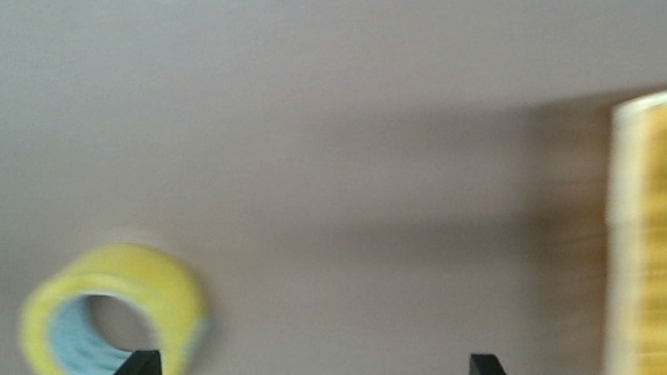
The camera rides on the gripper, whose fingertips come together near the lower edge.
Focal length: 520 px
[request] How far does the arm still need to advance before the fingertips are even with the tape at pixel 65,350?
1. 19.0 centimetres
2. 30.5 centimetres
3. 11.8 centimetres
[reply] 1. 19.0 centimetres
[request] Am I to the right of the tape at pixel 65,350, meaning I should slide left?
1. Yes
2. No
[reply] 1. Yes
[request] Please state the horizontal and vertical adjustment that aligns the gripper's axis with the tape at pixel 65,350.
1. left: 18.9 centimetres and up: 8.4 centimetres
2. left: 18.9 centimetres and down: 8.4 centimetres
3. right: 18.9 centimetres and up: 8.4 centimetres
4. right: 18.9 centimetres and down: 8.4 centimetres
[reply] 2. left: 18.9 centimetres and down: 8.4 centimetres
